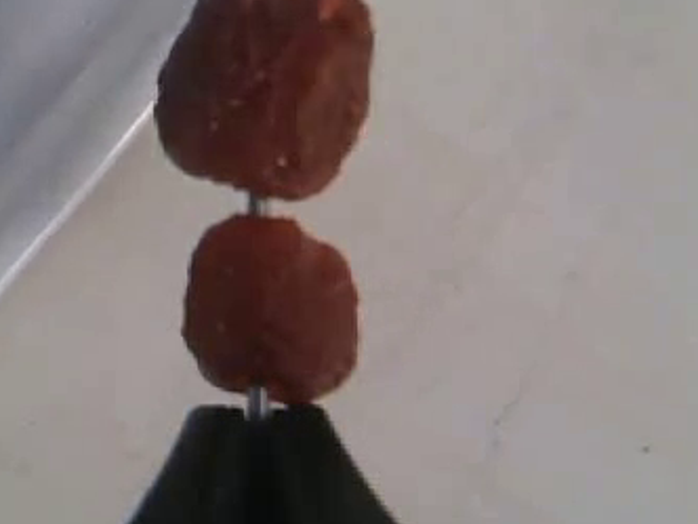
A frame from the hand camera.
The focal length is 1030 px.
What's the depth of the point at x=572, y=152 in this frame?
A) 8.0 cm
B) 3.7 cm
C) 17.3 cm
C

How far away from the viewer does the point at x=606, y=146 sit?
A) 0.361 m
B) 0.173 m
B

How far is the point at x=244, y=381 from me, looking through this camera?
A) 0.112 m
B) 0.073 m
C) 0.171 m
A

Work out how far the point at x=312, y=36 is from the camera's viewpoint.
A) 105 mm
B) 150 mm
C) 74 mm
A

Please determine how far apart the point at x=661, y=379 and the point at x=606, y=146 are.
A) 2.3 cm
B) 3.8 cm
B

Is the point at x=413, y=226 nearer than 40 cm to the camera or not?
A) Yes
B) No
A

